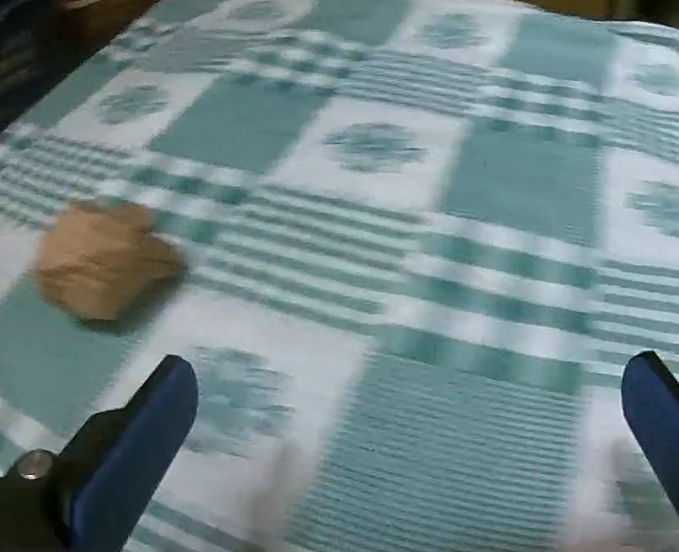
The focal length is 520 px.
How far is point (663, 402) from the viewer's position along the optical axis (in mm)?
87

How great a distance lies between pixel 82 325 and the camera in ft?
0.64

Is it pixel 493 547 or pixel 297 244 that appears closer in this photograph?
pixel 493 547

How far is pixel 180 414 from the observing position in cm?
11.0

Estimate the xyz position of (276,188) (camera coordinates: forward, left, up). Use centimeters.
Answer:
(24.3, 3.0, 4.1)

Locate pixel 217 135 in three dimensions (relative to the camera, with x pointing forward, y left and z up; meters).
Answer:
(0.272, 0.068, 0.075)

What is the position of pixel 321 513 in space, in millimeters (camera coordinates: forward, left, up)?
(149, 7, -74)

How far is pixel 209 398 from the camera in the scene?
0.576 feet

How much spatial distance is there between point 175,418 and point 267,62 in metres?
0.27

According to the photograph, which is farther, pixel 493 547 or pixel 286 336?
pixel 286 336

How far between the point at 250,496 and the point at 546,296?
0.440ft

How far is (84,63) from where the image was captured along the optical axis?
33.9 centimetres

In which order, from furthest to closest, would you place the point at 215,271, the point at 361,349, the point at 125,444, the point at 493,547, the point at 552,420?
the point at 215,271 > the point at 361,349 > the point at 552,420 > the point at 493,547 > the point at 125,444

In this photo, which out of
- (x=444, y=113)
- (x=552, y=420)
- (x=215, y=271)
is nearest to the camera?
(x=552, y=420)

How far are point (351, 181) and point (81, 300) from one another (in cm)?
13.5

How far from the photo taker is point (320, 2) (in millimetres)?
374

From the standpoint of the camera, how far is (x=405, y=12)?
0.36m

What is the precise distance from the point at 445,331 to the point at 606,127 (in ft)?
0.58

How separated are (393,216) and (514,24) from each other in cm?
22.0

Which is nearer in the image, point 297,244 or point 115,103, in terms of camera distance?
point 297,244

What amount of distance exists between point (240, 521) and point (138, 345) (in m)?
0.08

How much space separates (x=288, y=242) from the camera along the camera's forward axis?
22.1cm

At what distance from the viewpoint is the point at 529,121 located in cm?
27.4
